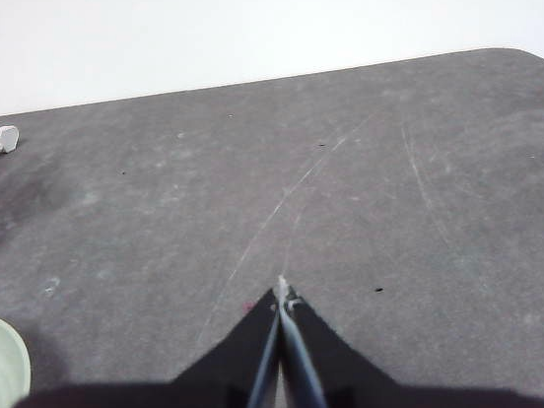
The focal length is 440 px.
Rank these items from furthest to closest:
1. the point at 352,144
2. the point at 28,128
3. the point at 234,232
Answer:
the point at 28,128
the point at 352,144
the point at 234,232

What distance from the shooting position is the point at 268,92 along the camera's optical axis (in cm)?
69.7

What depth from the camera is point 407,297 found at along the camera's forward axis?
11.57 inches

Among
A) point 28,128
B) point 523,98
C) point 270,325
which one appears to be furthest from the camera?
point 28,128

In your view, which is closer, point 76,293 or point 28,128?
point 76,293

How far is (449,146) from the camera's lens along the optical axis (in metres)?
0.47

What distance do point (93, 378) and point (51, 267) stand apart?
135 millimetres

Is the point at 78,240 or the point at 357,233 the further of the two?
the point at 78,240

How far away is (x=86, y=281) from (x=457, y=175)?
0.34 m

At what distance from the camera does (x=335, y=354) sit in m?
0.09

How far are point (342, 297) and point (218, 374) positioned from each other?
0.755 feet

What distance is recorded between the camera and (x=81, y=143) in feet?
1.96

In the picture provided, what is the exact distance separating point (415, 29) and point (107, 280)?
63.5 cm

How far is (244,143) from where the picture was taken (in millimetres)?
541

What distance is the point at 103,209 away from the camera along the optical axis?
44.0cm

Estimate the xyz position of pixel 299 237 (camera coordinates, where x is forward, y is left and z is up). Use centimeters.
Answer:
(36.5, -2.2, -2.7)

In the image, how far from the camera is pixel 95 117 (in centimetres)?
68.5

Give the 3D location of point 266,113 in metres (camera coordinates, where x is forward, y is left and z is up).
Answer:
(0.620, 0.007, 0.125)

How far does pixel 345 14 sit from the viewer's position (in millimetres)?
716

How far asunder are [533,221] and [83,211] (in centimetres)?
40.2

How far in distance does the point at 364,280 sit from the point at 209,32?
0.55 metres

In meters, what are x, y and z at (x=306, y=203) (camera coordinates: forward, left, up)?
(0.407, -0.032, 0.000)

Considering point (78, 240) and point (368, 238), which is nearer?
point (368, 238)
